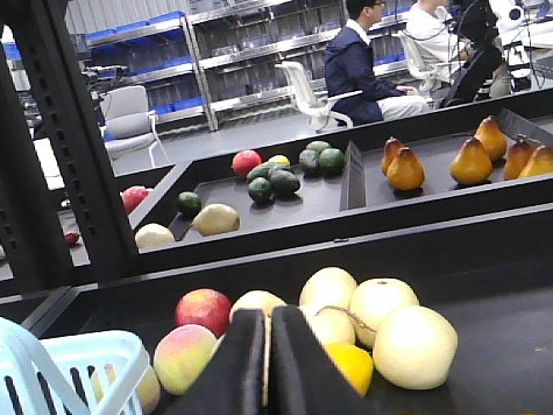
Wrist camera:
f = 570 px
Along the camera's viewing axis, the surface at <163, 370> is 0.64 meters out.
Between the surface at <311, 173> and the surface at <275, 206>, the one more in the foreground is the surface at <275, 206>.
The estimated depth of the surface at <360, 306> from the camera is 0.65 meters.
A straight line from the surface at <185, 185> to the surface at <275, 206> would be 0.33 meters long.
